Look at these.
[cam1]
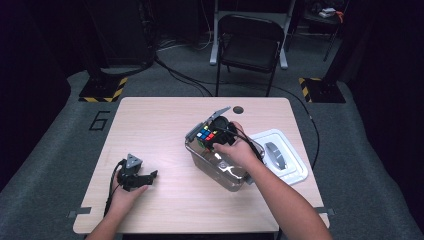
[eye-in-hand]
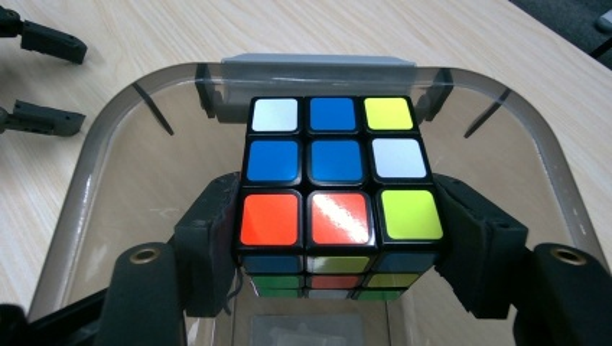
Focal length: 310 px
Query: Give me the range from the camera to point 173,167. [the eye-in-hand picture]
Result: Roughly 5.7 inches
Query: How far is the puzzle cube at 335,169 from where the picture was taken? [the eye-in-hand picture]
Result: Roughly 3.6 inches
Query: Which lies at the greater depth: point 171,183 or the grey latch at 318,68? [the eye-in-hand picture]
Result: Point 171,183
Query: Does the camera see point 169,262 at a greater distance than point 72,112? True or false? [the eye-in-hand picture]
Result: False
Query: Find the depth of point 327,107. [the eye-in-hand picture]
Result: Roughly 4.1 inches
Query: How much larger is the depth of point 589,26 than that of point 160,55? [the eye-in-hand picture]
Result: Roughly 37.1 inches
